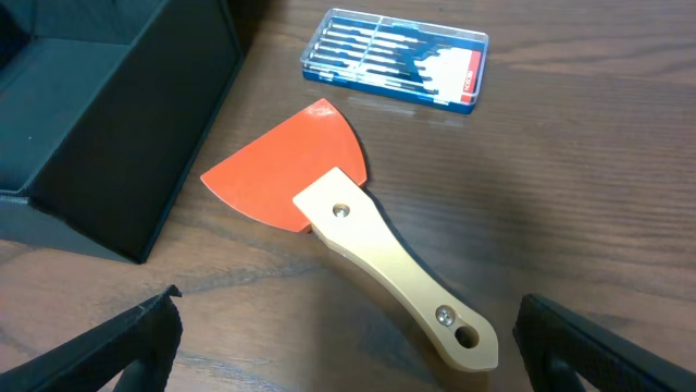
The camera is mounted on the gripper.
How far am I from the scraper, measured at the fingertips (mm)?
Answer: Close to 133 millimetres.
